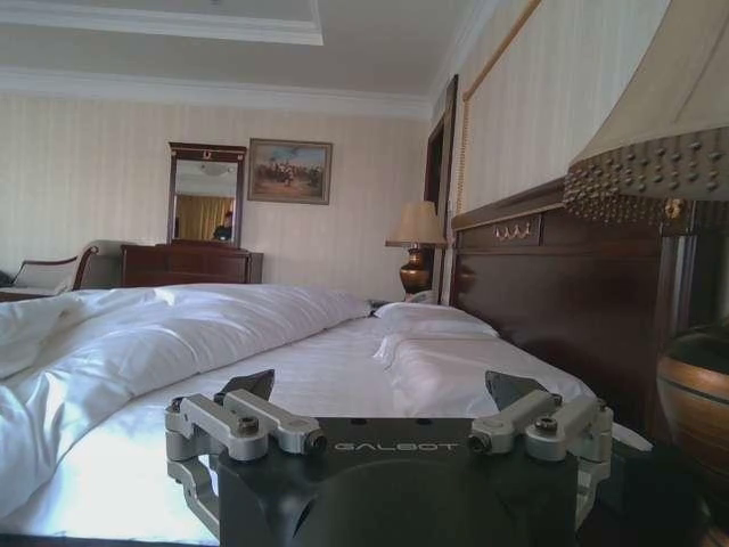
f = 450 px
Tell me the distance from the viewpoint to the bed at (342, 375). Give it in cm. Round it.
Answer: 130cm
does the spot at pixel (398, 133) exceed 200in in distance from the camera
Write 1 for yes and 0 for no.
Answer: 0
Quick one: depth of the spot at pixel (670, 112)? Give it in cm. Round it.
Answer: 36cm
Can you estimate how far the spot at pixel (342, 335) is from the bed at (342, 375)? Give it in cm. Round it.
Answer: 66cm
